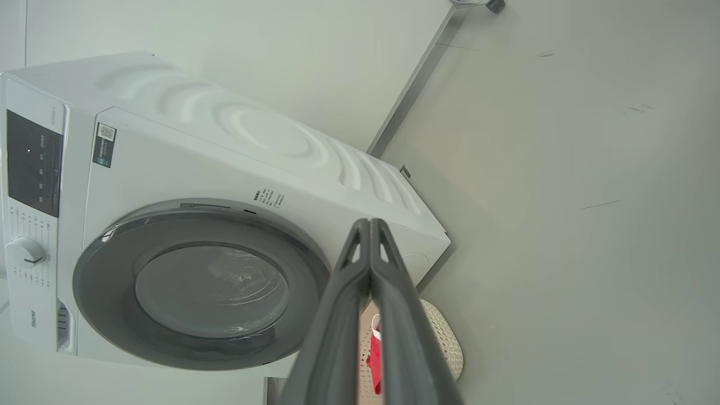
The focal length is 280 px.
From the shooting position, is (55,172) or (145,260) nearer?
(55,172)

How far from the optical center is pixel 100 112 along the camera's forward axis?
39.6 cm

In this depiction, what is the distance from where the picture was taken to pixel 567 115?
0.534 metres

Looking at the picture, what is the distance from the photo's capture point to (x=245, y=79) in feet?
3.170

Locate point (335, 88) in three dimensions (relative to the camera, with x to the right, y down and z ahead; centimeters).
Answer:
(-8.6, -50.5, 101.3)

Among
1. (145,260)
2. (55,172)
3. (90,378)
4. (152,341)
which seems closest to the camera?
(55,172)

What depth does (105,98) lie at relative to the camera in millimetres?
433

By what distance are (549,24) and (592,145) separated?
0.404m

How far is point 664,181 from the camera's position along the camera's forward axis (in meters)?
0.358

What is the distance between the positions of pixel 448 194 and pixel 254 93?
76.5 centimetres

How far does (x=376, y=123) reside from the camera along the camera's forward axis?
109.0cm

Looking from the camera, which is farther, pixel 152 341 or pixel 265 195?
pixel 152 341

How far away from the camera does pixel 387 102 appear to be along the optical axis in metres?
1.056

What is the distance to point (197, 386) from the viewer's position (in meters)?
1.220

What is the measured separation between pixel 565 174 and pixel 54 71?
885mm

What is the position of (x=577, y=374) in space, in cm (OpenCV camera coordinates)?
(30.3, 20.7, 37.2)

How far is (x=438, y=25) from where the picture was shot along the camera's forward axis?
0.948 metres

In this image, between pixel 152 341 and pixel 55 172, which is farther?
pixel 152 341

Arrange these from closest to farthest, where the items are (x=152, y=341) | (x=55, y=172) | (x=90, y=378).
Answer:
(x=55, y=172) → (x=152, y=341) → (x=90, y=378)

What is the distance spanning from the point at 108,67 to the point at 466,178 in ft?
2.701

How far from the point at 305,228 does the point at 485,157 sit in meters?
0.482

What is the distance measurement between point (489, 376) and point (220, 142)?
63.6cm

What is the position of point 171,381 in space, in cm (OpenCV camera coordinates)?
(-81.6, 68.1, 118.4)
